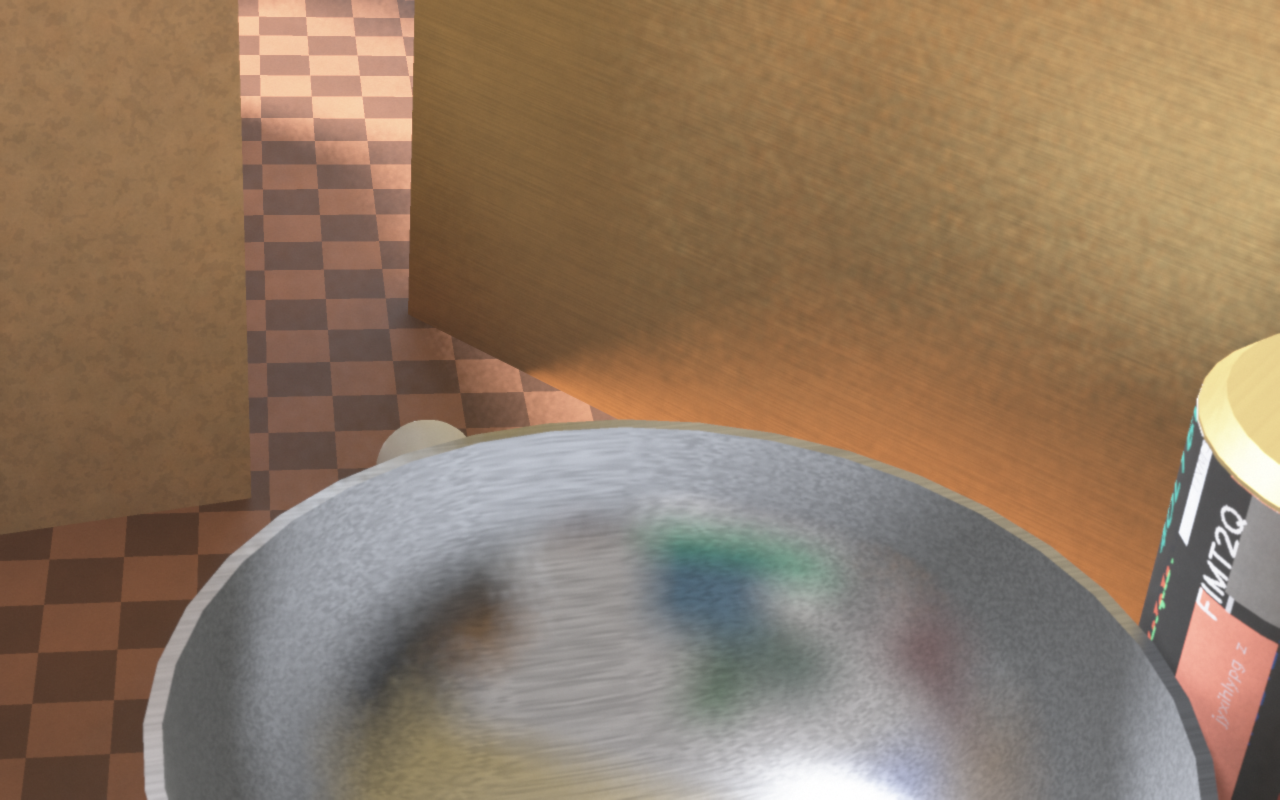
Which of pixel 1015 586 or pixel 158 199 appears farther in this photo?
pixel 158 199

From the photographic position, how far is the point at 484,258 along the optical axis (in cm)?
55.6

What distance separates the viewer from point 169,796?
1.109ft

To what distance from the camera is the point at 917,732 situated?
421mm

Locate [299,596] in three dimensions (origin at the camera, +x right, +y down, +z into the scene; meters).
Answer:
(-0.064, 0.037, 0.401)

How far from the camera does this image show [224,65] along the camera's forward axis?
0.445 m

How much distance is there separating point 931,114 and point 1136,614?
0.391ft

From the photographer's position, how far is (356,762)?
405 millimetres

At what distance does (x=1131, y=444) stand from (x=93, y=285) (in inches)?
8.91

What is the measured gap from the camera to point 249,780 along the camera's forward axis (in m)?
0.380

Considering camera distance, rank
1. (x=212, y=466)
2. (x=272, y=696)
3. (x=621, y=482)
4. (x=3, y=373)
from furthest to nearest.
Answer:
1. (x=212, y=466)
2. (x=3, y=373)
3. (x=621, y=482)
4. (x=272, y=696)

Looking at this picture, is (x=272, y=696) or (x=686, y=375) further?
(x=686, y=375)

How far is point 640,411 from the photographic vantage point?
21.33 inches

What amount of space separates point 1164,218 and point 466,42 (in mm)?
188

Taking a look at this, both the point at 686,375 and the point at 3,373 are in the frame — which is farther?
the point at 686,375

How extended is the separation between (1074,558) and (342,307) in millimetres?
219

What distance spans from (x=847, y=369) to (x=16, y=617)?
0.638 feet

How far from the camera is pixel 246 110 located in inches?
26.93

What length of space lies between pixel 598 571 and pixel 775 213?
3.99 inches

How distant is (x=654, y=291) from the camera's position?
1.713 ft

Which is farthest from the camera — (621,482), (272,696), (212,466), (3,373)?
(212,466)

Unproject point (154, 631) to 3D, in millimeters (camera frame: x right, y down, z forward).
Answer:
(-106, 50, 463)

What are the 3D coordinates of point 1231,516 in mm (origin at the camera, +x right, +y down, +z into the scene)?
(100, 20, 357)
